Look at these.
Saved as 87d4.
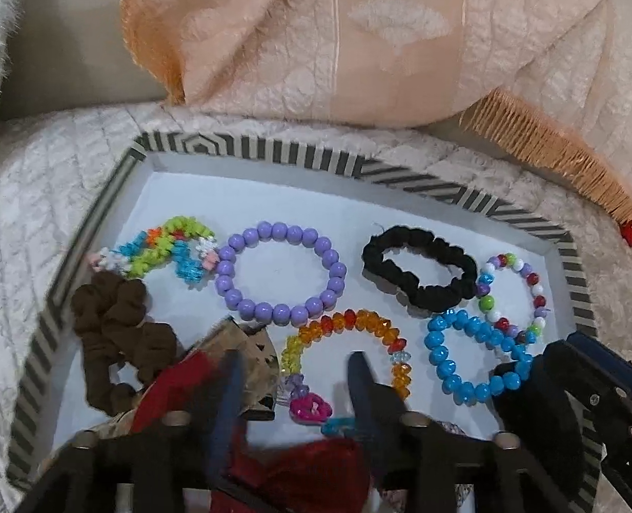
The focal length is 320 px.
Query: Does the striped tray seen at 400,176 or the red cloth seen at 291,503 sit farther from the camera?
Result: The striped tray.
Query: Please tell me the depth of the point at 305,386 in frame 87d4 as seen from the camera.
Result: 6 inches.
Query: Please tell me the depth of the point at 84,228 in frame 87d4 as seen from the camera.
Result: 5 inches.
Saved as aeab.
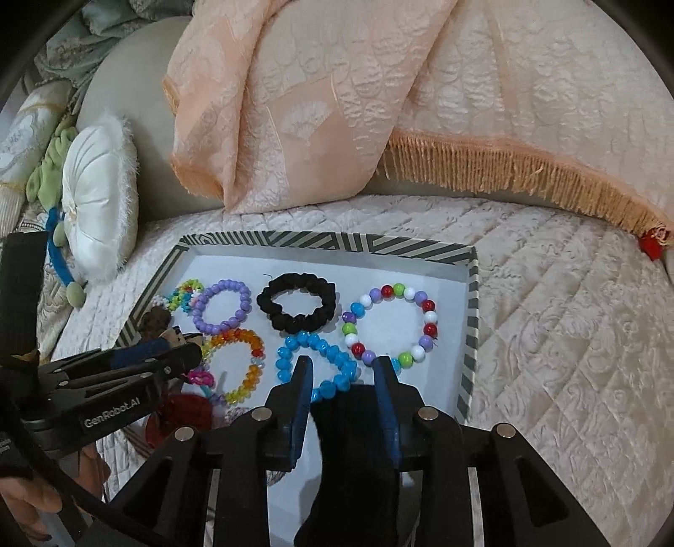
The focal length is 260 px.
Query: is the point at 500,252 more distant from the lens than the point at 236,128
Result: Nope.
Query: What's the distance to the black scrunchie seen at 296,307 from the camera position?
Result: 8 inches.
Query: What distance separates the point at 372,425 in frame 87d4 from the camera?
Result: 3 inches.
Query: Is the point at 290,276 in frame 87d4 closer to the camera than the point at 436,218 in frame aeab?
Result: Yep.
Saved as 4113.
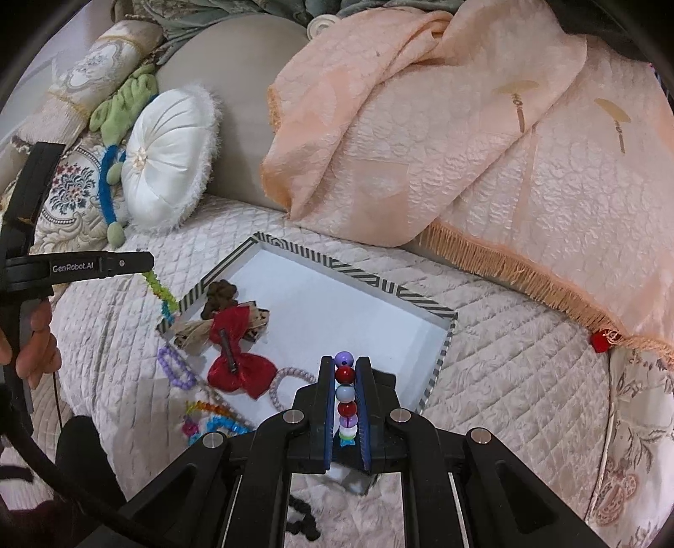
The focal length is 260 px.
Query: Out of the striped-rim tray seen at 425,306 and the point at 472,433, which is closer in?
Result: The point at 472,433.
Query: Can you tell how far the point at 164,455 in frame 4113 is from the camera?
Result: 8 inches.
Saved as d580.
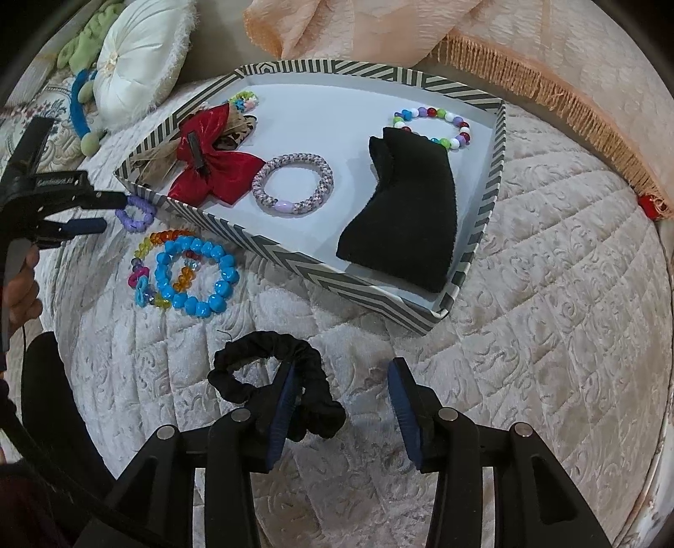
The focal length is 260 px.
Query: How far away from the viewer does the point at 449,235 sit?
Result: 4 inches.
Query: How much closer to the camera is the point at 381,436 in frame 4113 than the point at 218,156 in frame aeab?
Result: 8 inches.
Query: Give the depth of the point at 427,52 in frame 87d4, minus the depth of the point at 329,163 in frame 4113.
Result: -7 inches.
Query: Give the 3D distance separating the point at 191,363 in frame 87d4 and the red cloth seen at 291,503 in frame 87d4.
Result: 3 inches.
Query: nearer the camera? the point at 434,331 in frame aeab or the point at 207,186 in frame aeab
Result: The point at 434,331 in frame aeab.
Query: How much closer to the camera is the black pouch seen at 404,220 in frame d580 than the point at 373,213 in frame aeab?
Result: 6 inches.
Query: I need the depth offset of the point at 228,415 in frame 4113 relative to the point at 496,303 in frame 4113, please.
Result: -3 inches.
